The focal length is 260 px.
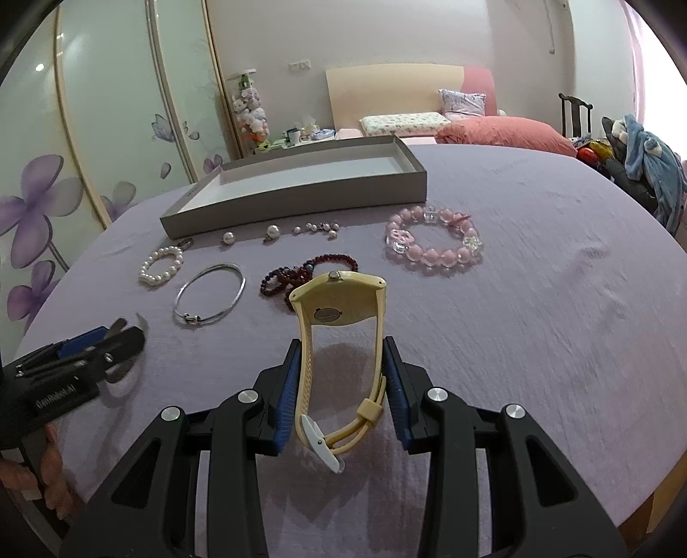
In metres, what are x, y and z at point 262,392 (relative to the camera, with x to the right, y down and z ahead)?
(-0.026, 0.036, 0.076)

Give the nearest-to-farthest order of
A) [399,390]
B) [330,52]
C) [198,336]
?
[399,390]
[198,336]
[330,52]

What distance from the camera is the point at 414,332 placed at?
0.485 feet

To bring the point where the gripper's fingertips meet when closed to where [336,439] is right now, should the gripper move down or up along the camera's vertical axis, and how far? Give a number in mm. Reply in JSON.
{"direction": "down", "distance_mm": 27}

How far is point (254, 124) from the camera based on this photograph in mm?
1793

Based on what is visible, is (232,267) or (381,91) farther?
(381,91)

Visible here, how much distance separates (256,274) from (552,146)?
145.9 centimetres

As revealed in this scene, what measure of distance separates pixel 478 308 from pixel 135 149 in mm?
1480

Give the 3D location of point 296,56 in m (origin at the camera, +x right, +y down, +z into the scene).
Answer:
(-0.380, -1.833, 1.580)

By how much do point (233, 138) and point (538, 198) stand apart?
7.763 feet

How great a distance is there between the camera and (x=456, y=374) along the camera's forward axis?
123 mm

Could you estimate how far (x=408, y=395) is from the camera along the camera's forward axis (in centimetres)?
7.4

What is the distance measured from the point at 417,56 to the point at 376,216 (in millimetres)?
2308

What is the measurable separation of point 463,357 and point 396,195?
0.182 meters

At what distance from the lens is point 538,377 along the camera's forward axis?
0.108m

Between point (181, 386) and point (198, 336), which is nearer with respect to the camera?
point (181, 386)

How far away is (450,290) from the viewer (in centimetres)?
16.7

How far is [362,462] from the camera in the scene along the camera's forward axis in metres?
0.098

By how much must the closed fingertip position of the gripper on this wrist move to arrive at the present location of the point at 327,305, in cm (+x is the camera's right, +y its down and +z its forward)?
(-0.9, -2.3, -0.1)

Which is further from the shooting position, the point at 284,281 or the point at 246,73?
the point at 246,73

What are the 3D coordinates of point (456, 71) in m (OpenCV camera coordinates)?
(0.961, -1.766, 1.577)

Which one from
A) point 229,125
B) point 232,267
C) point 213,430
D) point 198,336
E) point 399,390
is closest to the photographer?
point 213,430

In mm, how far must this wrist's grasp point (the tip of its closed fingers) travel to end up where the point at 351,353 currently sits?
16

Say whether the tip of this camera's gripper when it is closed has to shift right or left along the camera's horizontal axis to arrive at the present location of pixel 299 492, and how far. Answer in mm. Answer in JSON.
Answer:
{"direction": "left", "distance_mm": 20}

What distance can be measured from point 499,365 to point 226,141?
7.743 feet

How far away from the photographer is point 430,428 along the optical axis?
0.206 ft

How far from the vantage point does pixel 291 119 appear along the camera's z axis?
6.442ft
